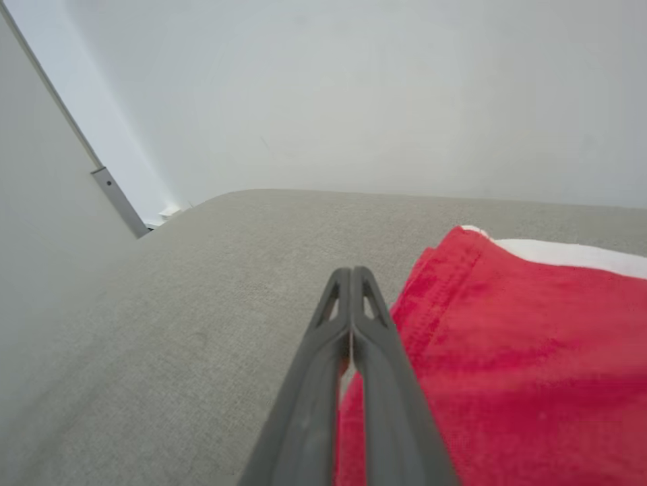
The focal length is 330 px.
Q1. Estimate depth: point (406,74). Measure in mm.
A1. 476 millimetres

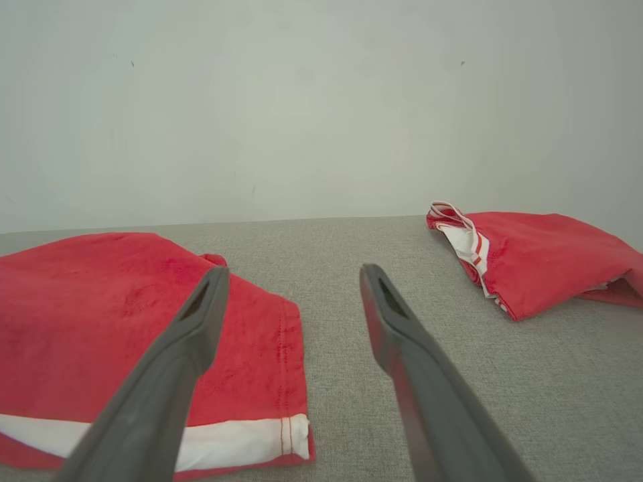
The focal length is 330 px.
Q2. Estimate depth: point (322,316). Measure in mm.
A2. 281 millimetres

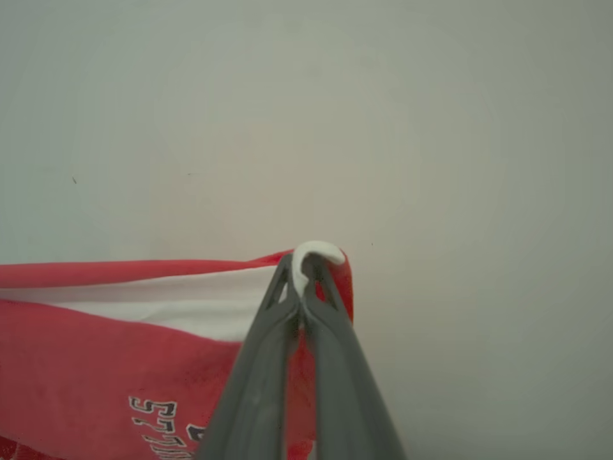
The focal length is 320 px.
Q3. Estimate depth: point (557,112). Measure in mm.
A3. 238 millimetres

